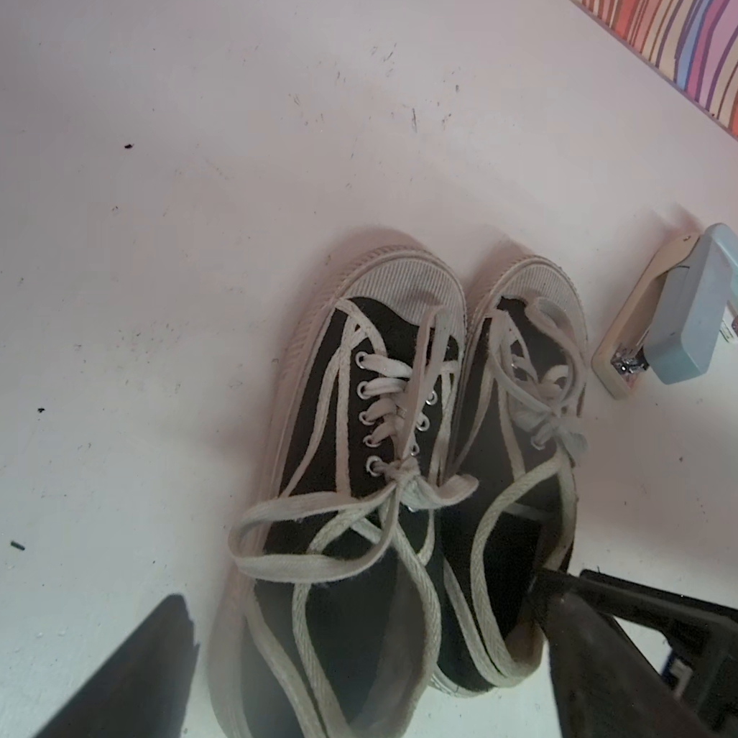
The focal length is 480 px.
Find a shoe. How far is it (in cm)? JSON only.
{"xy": [518, 439], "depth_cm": 24.1}
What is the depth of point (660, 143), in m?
0.459
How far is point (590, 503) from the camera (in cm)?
34.2
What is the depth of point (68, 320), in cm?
22.8
